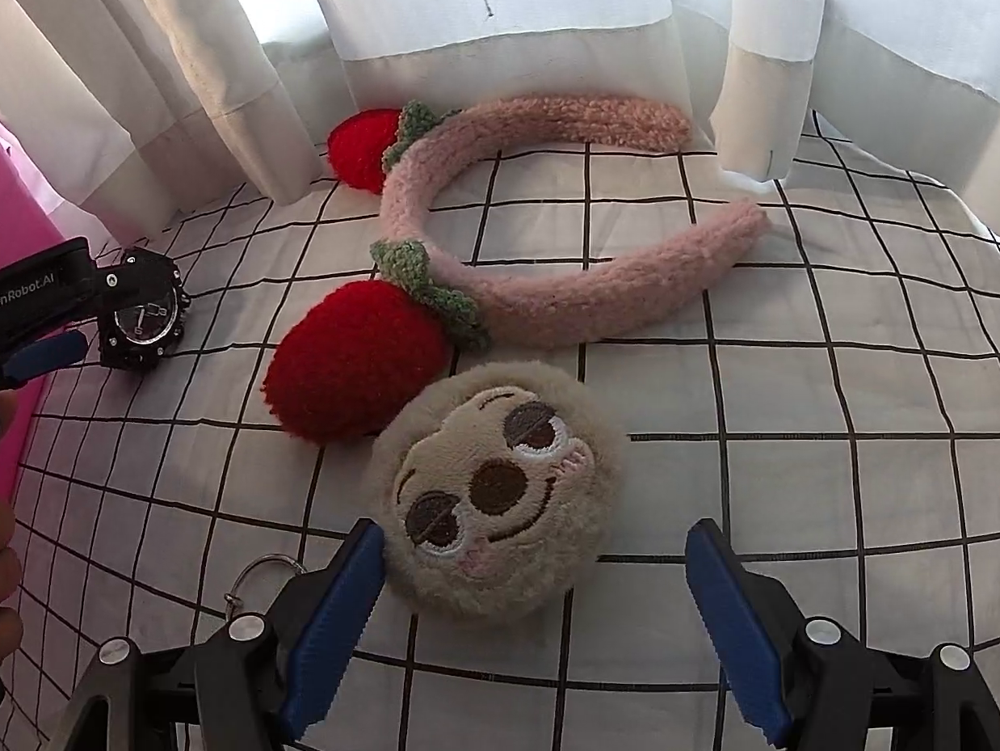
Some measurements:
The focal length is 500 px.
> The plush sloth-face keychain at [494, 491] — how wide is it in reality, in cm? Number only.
6.3
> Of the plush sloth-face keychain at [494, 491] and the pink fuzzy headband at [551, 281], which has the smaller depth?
plush sloth-face keychain
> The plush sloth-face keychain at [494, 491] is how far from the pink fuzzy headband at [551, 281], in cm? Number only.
7.6
